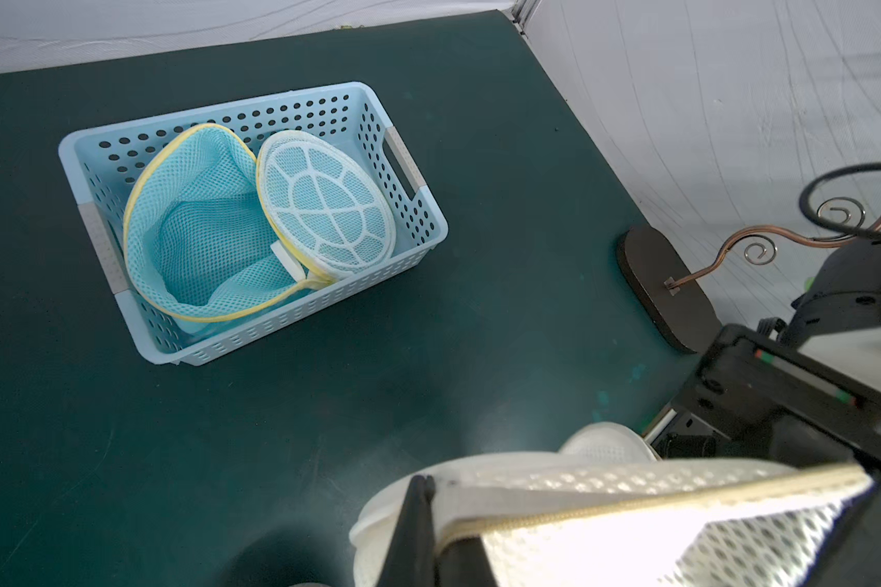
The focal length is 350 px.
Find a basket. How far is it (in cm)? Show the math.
Pixel: (106, 156)
Endpoints: (101, 264), (398, 134)
Apparent size = √((398 - 101)² + (264 - 134)²) = 324 px
Real size ≈ 29.9 cm
Depth = focal length · real size / apparent size = 350 · 29.9 / 324 = 32.3 cm
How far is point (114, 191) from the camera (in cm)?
34.2
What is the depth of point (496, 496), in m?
0.084
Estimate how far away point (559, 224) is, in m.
0.559
